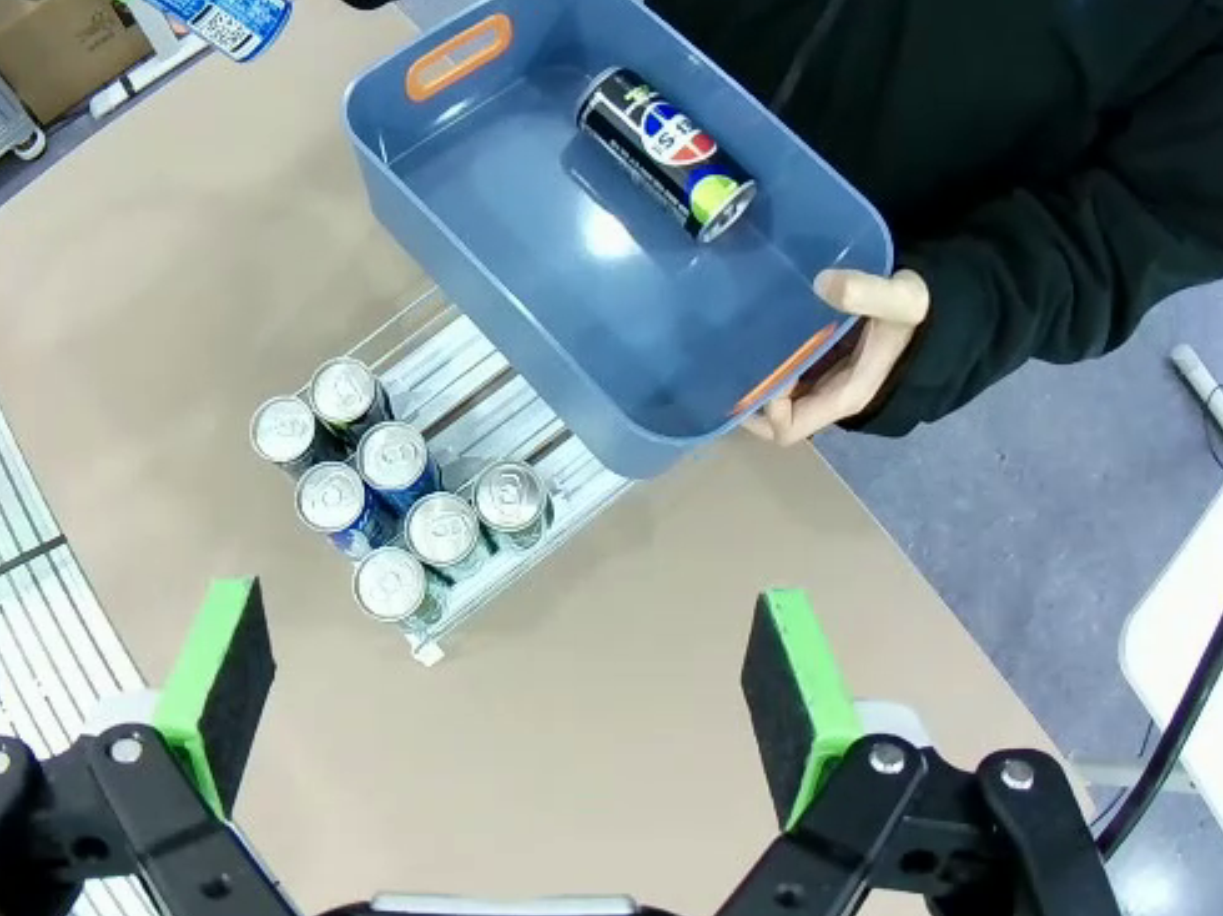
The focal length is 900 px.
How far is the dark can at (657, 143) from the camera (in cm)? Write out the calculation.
Real size ≈ 12.2 cm
Endpoints: (594, 81), (735, 219)
Size in pixels = √((735 − 594)² + (219 − 81)²) = 197 px
Distance = focal length × real size ÷ size in pixels = 900 × 12.2 ÷ 197 = 55.7 cm
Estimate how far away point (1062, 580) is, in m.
1.522
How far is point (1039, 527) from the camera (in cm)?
156.1
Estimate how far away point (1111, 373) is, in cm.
164.9
